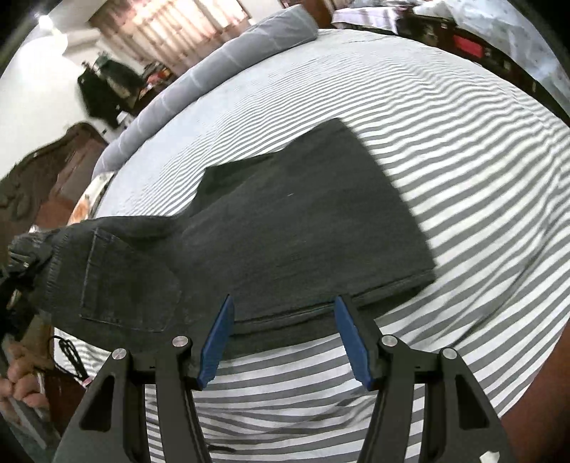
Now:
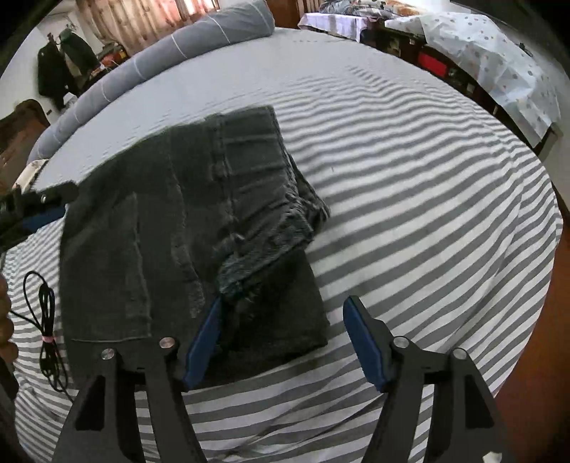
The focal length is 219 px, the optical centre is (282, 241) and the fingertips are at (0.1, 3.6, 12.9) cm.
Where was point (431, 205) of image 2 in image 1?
[493, 178]
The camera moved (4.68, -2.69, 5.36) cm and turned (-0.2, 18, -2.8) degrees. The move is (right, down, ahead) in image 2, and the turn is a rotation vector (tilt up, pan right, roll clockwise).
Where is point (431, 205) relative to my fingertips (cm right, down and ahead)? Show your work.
Match in image 1: (493, 178)
Lens distortion: too large to triangulate
Depth by eye ~ 15.1 cm
Right of the camera ~ 12.5 cm
Down from the camera ~ -3.0 cm
From the fingertips = (right, down, depth) - fingertips = (12.5, -3.0, 15.1) - (0.1, 3.6, 12.9) = (12.4, -6.6, 2.2) cm
Between the fingers? no
